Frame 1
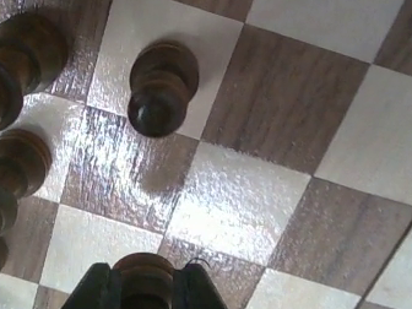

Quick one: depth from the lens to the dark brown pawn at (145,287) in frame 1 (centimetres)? 9.9 cm
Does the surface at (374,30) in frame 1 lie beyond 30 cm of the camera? No
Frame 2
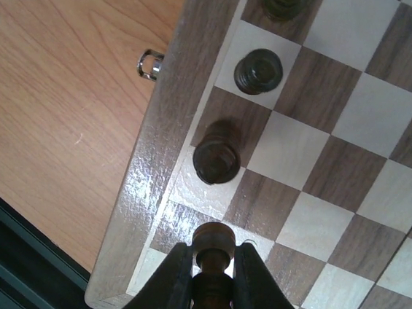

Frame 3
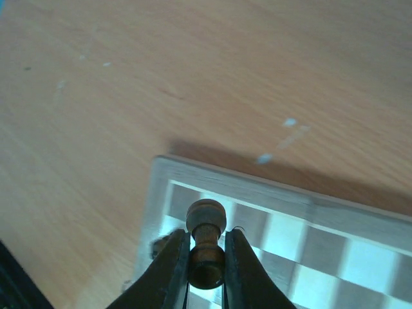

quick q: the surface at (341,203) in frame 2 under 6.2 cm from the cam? No
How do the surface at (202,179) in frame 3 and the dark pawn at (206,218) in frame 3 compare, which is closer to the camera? The dark pawn at (206,218) in frame 3
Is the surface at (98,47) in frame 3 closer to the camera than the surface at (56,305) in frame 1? No
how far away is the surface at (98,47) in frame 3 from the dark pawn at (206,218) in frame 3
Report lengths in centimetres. 27.2 cm
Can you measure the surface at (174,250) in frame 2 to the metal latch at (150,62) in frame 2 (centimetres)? 10.2 cm
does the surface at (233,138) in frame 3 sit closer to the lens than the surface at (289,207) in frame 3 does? No
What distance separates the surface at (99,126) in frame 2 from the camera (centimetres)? 16.7 cm
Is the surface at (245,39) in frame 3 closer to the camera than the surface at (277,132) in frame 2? No
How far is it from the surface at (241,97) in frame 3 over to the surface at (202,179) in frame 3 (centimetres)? 8.1 cm
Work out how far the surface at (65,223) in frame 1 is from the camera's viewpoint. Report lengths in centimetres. 13.1 cm
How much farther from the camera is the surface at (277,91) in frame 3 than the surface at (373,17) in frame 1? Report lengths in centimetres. 11.0 cm
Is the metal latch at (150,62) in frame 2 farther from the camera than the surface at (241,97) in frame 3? No
